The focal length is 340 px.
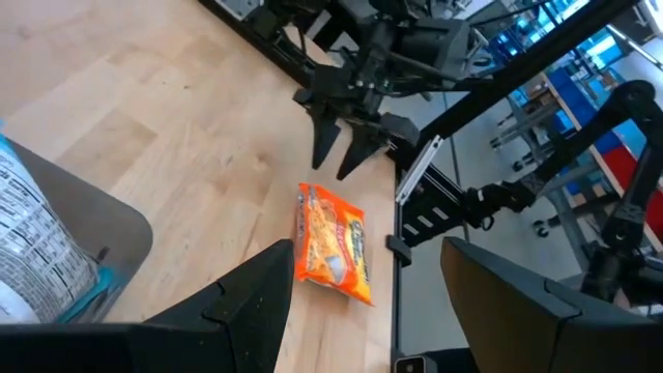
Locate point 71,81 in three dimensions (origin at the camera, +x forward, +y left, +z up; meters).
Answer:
(0.331, 0.261, 0.108)

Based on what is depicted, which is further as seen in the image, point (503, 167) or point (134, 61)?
point (503, 167)

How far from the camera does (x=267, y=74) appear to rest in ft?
1.834

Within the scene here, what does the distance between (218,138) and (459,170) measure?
3.301 m

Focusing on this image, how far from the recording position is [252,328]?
0.070 m

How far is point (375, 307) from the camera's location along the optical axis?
456 mm

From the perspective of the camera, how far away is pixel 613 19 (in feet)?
1.534

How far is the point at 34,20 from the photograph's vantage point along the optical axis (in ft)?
1.103

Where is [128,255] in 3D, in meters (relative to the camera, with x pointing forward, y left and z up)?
(0.244, 0.150, -0.048)

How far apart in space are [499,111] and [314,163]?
563.3cm

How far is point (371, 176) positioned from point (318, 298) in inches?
10.93

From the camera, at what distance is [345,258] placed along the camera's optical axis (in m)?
0.406

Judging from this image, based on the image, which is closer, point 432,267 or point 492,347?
point 492,347

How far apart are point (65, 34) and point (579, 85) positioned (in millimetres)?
5059

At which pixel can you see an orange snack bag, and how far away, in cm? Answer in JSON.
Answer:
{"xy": [334, 244], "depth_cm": 40.5}

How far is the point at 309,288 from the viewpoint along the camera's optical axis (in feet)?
1.308

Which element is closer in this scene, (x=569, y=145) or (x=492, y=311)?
(x=492, y=311)

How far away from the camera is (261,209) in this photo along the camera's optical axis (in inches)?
16.11
